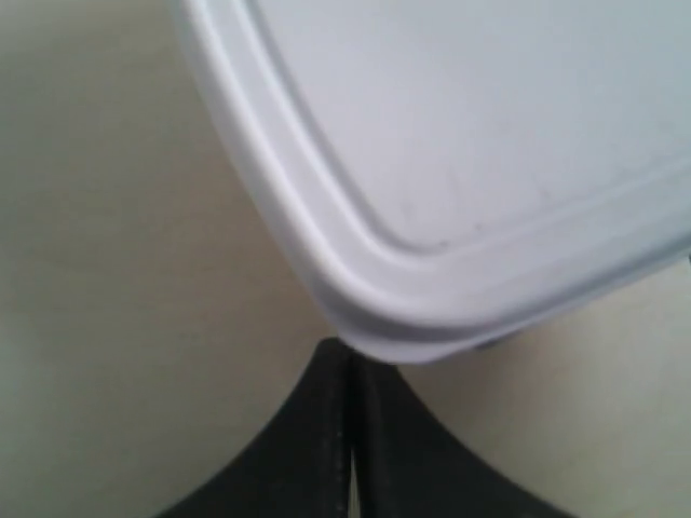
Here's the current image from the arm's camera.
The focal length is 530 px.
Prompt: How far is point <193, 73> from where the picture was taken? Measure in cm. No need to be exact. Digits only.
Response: 17

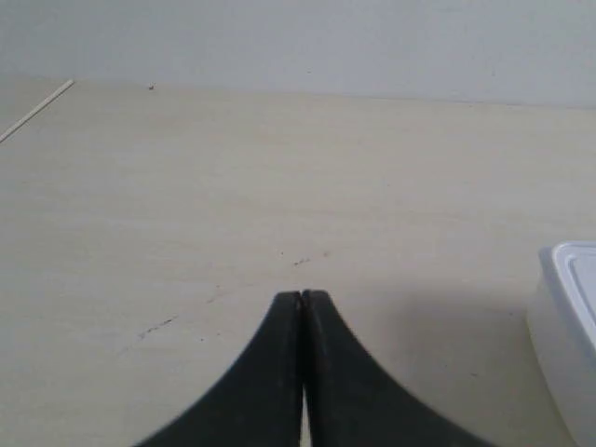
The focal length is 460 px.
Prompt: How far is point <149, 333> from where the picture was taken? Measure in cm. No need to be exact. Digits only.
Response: 32

